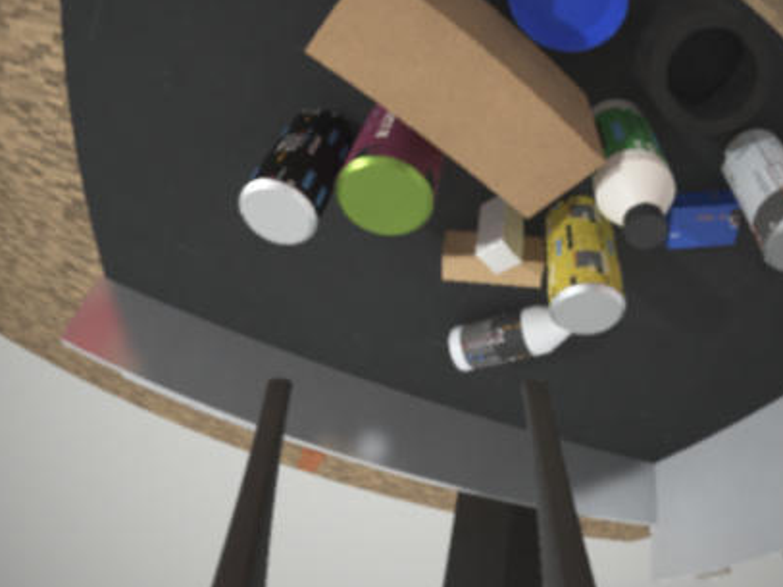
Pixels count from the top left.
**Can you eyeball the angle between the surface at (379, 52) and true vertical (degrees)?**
90

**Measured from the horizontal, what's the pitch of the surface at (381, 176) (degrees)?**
0

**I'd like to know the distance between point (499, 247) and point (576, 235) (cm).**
7

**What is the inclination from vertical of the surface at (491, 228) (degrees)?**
0

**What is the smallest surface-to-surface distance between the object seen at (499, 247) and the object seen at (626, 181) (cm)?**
9

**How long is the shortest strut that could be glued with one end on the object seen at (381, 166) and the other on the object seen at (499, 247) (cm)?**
7

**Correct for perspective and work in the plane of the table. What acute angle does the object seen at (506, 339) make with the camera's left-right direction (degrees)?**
37

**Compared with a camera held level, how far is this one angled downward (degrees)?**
39

